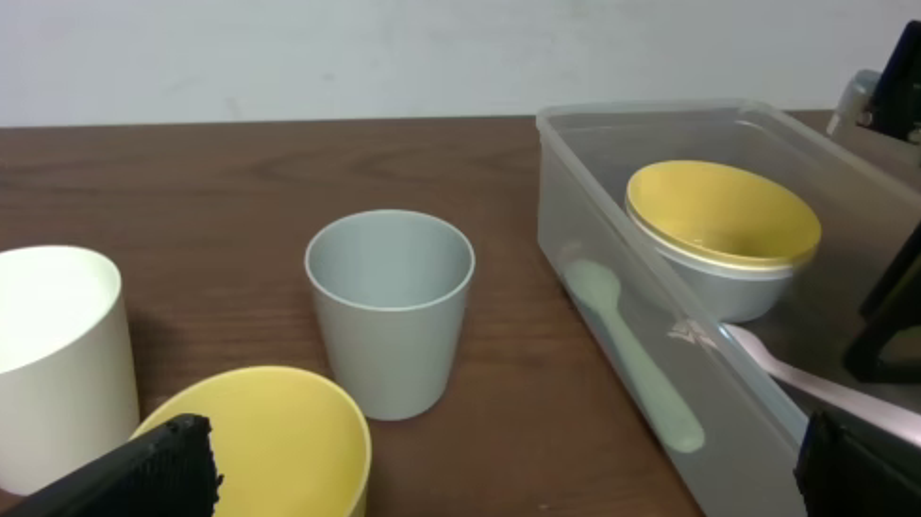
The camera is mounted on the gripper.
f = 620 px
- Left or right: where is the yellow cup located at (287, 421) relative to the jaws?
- Pretty sure it's left.
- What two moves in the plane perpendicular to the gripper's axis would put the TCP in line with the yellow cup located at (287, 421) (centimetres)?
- The gripper should go 7.6 centimetres to the left and 9.3 centimetres down.
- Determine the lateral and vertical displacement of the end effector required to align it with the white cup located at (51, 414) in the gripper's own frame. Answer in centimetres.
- The sideways and vertical offset from the gripper's axis to the white cup located at (51, 414) is 16.8 centimetres to the left and 9.4 centimetres down.
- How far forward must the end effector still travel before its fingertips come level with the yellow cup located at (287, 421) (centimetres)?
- About 10.1 centimetres.
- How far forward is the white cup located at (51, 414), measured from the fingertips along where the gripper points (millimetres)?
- 105 millimetres ahead.
